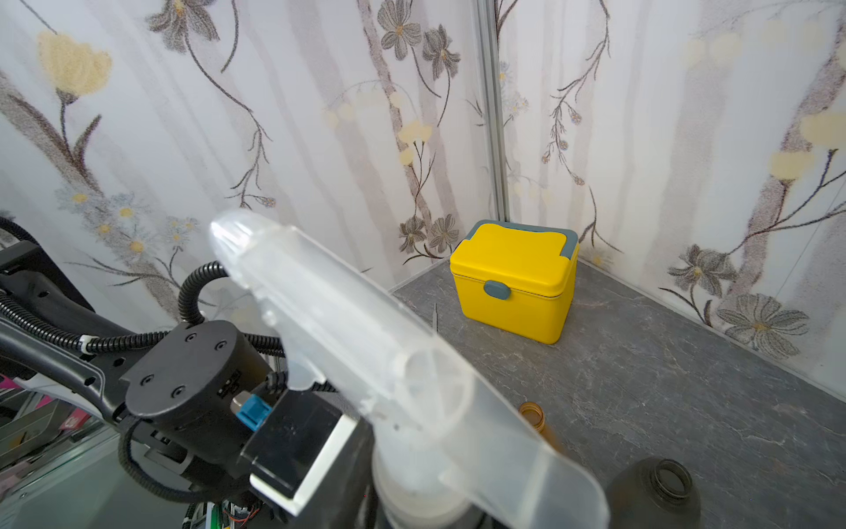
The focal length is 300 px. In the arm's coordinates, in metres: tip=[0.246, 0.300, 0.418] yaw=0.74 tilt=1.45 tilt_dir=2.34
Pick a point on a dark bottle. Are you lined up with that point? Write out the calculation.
Dark bottle: pixel (653, 494)
Going straight down, the gripper lands: below the picture
Gap right in the picture ≈ 0.050 m
Gap up in the picture ≈ -0.024 m (as if seen from straight overhead; perspective puts the point's pixel above the landing spot)
Picture right, in the arm's axes = (cos(yaw), sin(yaw)) = (cos(0.74), sin(0.74)) = (0.738, 0.674)
Picture up, in the arm's axes = (-sin(yaw), cos(yaw)) = (-0.674, 0.738)
Move = gap right × picture right + gap up × picture up = 0.050 × (0.738, 0.674) + (-0.024) × (-0.674, 0.738) = (0.053, 0.016) m
Goal = tip + move = (0.246, 0.300) + (0.053, 0.016) = (0.299, 0.316) m
Length of the move = √(0.053² + 0.016²) = 0.055 m
Lined up (within 0.02 m)? 0.055 ≥ 0.02, so no
